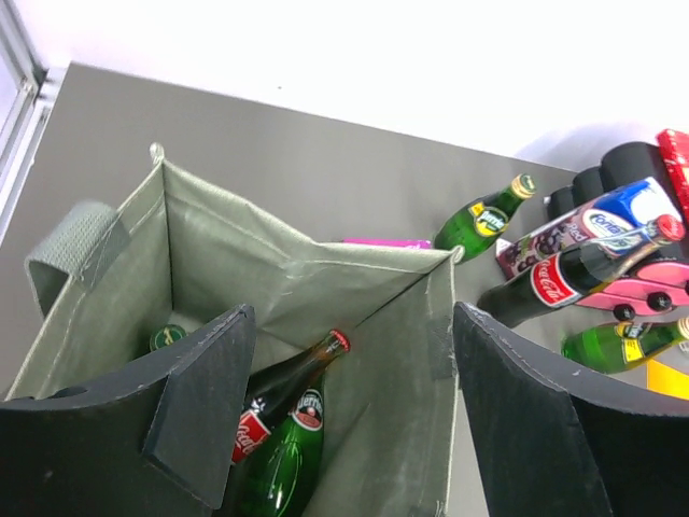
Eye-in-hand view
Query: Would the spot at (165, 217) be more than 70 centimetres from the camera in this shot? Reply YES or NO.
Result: NO
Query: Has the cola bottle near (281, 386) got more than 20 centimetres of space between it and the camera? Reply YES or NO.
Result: YES
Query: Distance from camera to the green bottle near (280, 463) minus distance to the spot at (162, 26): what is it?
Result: -12.5 centimetres
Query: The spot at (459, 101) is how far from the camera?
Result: 66.0 centimetres
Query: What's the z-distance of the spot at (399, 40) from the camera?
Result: 55.9 centimetres
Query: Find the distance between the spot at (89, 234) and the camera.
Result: 20.1 centimetres
